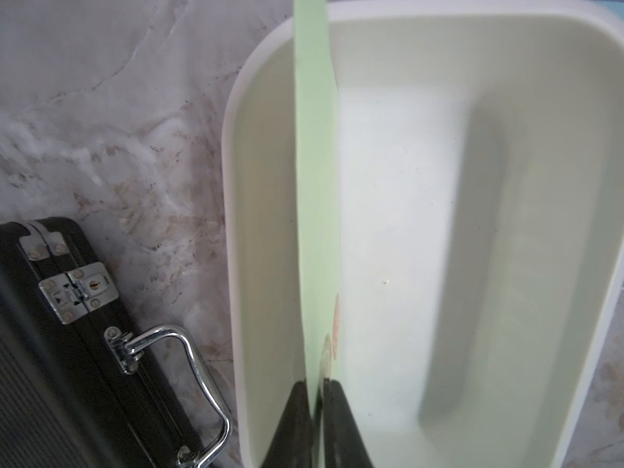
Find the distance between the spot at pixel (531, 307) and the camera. about 13.9 cm
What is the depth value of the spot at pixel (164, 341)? about 21.2 cm
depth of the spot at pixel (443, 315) about 17.8 cm
